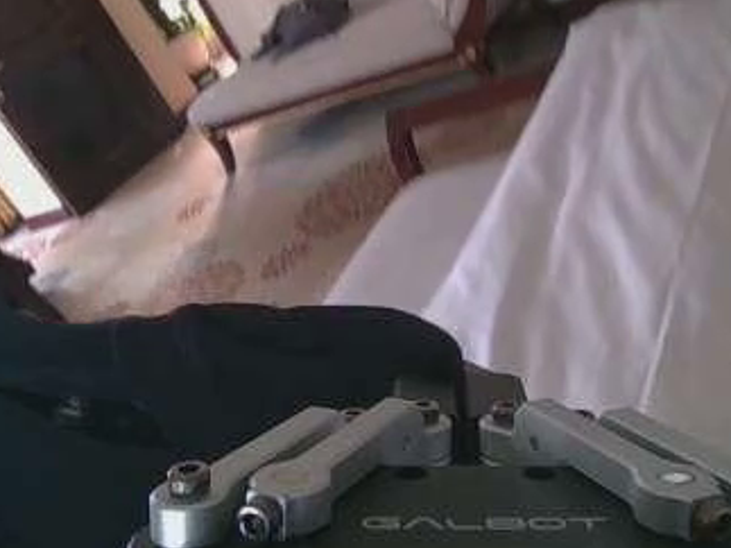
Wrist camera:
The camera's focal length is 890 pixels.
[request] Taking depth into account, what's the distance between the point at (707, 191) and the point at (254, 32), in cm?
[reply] 391
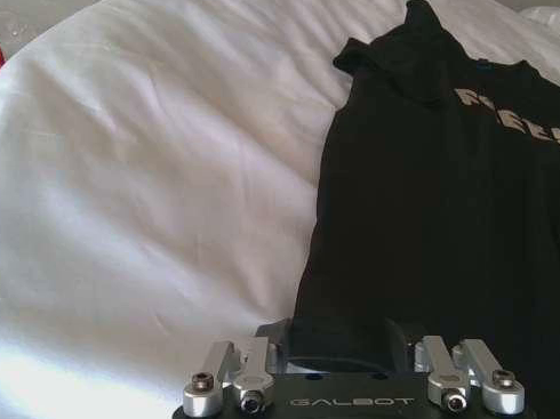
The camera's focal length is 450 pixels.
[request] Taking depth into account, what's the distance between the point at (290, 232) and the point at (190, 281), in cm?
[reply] 7
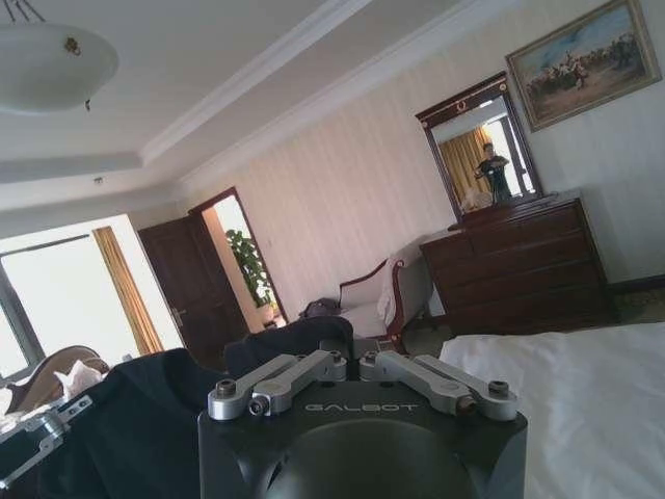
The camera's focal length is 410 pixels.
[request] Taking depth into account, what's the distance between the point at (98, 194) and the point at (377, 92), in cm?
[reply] 322
